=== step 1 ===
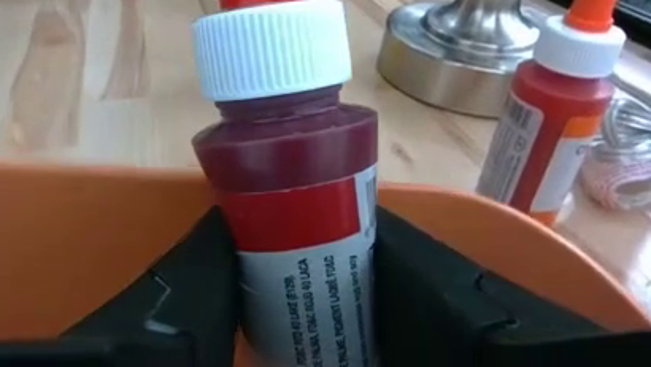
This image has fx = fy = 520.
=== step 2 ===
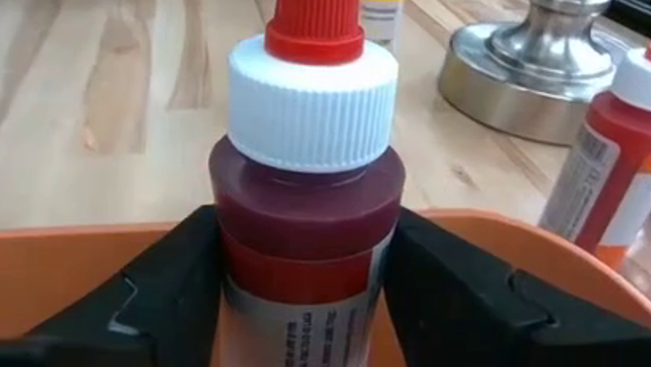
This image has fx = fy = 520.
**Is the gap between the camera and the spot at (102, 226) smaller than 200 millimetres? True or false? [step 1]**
True.

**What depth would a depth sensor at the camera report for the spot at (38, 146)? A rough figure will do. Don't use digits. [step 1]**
Two hundred fifty-eight millimetres.

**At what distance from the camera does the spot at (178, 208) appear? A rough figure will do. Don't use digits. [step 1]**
One hundred nine millimetres.

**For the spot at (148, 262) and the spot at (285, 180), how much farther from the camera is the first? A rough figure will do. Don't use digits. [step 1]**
Thirty millimetres.

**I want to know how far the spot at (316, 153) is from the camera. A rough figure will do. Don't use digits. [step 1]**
Eighty millimetres.

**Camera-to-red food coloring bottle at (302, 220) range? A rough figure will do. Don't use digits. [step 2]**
Eighty-one millimetres.

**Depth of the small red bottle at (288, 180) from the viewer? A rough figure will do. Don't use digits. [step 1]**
Eighty-one millimetres.

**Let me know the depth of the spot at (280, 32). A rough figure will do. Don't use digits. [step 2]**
Seventy-nine millimetres.

